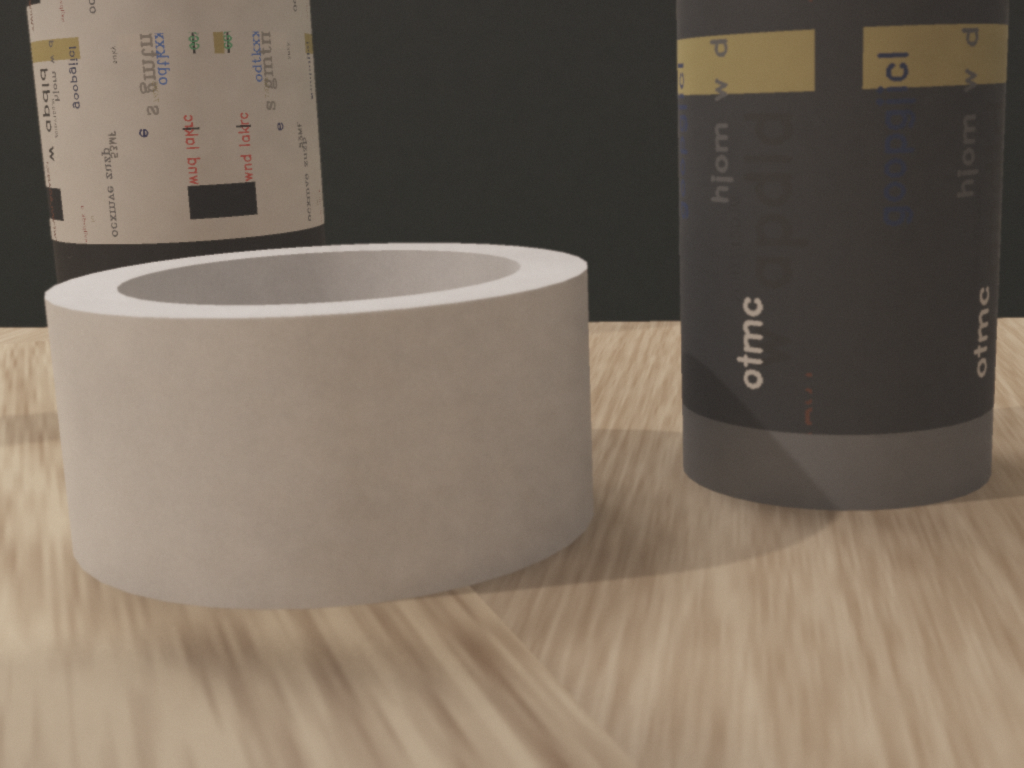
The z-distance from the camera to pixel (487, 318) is 0.224 m.
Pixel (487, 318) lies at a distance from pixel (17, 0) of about 0.656 m.
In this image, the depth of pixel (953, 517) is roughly 0.256 m.
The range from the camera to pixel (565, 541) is 0.247 m.
